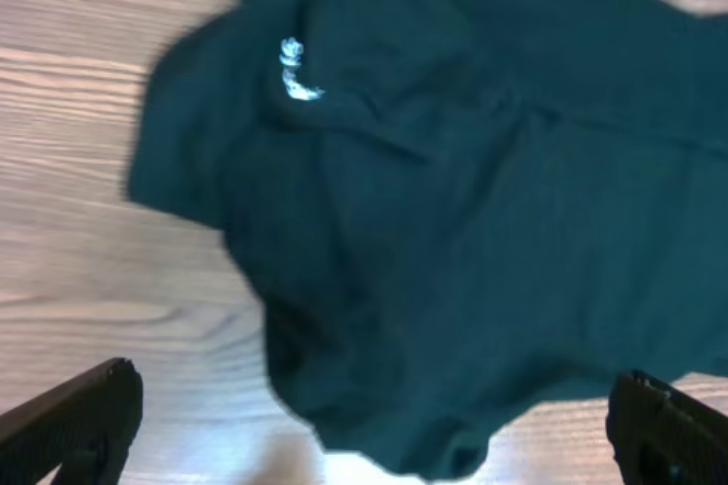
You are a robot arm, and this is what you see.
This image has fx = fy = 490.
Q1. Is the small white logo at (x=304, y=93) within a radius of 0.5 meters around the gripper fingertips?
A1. yes

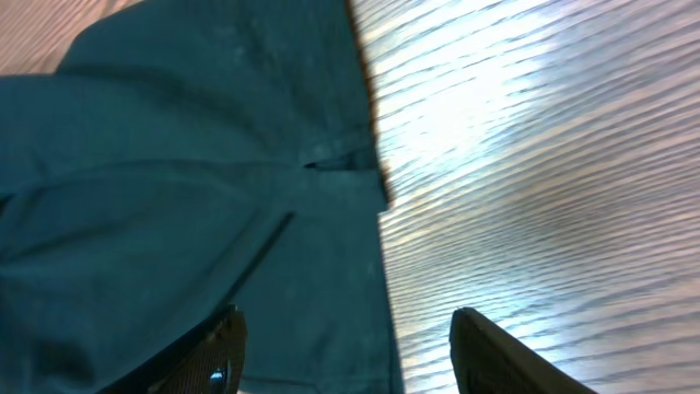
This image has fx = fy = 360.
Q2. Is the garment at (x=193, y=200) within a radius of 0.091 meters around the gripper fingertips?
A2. no

